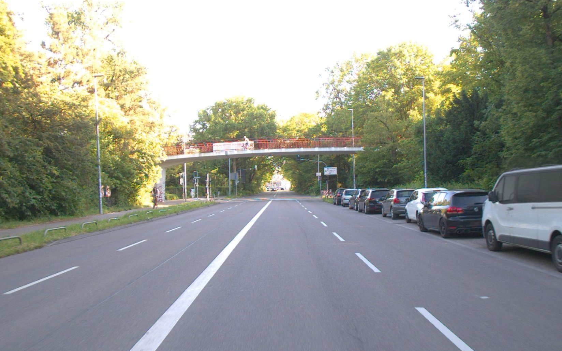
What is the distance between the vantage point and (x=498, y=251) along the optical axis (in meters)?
13.3

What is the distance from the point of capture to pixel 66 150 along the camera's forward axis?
2870 centimetres

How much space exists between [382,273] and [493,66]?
1353 inches

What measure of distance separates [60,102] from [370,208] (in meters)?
18.0

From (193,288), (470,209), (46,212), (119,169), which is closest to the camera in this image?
(193,288)

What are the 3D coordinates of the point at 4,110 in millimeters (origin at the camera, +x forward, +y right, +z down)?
(24754, -12290, -2746)

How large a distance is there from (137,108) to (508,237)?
45.9 m

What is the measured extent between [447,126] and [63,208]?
2677 cm

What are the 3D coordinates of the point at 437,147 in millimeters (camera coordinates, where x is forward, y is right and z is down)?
(37023, 10579, -1811)

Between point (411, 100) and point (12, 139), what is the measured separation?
189 ft

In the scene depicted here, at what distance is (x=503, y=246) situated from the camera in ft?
42.6

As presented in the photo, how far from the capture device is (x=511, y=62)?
2186 centimetres

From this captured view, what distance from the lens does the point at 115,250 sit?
1458cm

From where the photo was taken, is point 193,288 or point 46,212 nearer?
point 193,288

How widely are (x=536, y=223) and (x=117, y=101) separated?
4668 centimetres

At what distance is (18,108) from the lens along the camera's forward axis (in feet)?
83.3

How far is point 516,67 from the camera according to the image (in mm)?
21390

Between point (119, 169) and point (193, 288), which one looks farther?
point (119, 169)

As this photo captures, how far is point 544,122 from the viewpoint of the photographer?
19442 millimetres

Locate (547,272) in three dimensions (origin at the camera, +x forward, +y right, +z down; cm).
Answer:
(1009, 493, 171)

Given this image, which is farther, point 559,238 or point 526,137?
point 526,137

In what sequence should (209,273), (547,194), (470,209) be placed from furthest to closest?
(470,209)
(547,194)
(209,273)

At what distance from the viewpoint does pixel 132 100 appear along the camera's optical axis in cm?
5167
